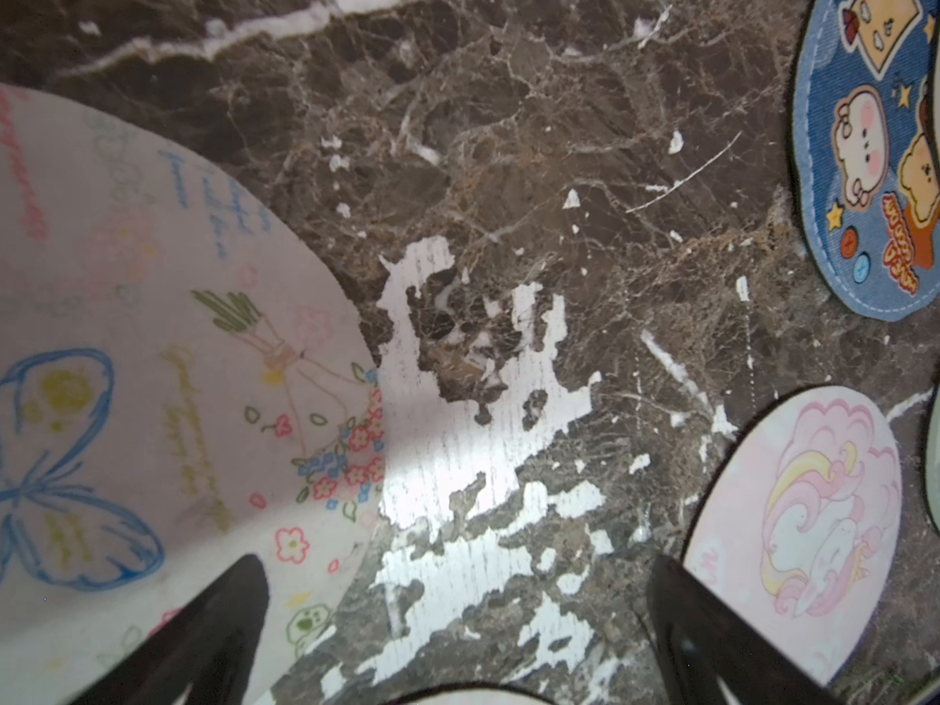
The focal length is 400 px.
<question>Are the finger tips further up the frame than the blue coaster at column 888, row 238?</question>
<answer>No</answer>
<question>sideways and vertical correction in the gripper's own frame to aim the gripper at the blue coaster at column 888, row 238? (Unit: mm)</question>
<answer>Right 222 mm and up 44 mm</answer>
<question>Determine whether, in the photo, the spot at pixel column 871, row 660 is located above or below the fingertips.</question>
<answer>Below</answer>
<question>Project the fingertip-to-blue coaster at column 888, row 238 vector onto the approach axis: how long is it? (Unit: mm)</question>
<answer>About 144 mm</answer>
